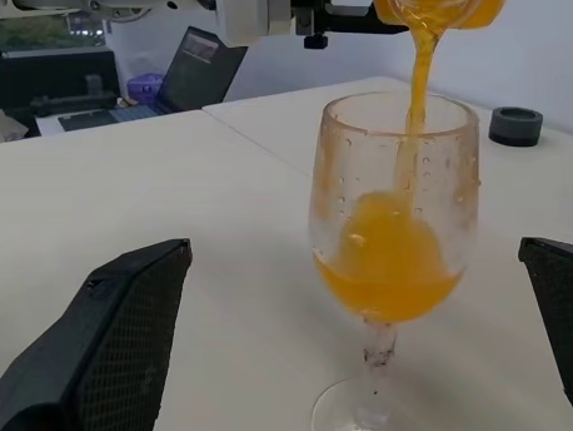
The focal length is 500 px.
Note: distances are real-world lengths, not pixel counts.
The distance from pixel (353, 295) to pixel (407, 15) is 11.4cm.
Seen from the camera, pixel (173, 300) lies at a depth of 9.3cm.
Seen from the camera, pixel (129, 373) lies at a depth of 7.2cm.
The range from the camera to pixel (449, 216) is 18.6cm.
